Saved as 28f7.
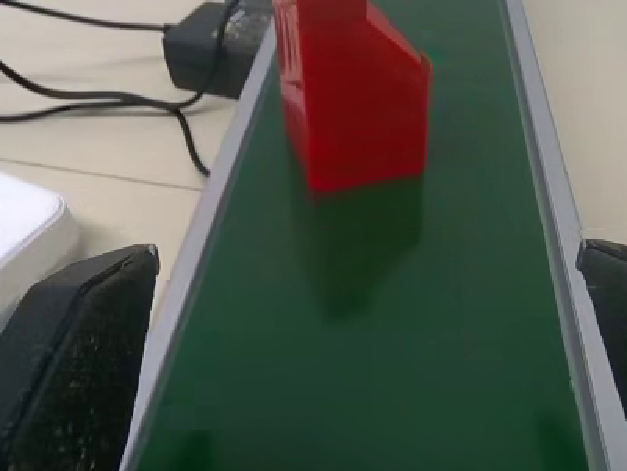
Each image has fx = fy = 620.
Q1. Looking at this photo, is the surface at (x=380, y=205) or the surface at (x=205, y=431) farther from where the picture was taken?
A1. the surface at (x=380, y=205)

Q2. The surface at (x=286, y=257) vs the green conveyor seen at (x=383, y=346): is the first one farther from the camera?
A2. yes

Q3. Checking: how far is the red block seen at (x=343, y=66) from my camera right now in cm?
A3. roughly 14.3cm

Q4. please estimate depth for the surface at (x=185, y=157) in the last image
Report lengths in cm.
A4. roughly 31.3cm

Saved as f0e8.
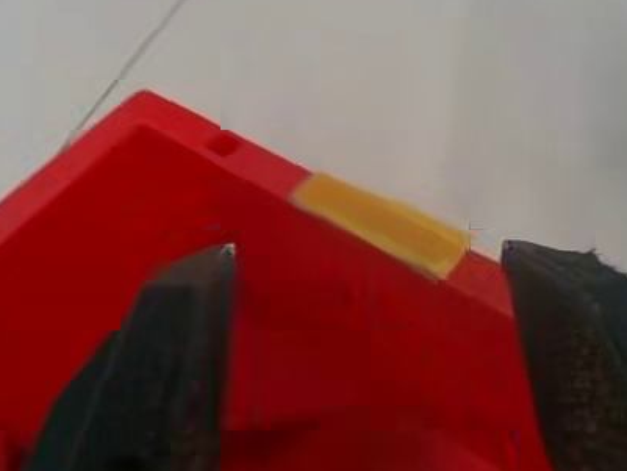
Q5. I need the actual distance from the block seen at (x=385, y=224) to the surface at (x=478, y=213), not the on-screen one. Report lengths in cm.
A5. roughly 11.6cm

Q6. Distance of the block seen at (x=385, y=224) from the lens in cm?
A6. roughly 12.8cm

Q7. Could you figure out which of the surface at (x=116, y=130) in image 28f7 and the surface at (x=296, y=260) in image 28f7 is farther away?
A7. the surface at (x=116, y=130) in image 28f7

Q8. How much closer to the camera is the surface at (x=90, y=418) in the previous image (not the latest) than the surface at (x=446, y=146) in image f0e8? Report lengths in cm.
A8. 18.2cm

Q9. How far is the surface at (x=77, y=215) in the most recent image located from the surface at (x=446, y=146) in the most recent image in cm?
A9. roughly 15.7cm

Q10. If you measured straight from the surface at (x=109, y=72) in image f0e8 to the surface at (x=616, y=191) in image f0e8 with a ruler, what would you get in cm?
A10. roughly 22.6cm

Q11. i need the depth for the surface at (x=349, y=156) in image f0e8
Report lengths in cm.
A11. roughly 25.2cm

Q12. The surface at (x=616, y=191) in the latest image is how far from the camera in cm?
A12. roughly 23.7cm

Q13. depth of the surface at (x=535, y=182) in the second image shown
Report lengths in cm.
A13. roughly 24.1cm

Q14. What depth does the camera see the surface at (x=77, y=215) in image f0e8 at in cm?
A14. roughly 14.8cm

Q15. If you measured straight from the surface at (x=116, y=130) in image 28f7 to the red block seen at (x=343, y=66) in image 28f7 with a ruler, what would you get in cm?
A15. roughly 22.5cm

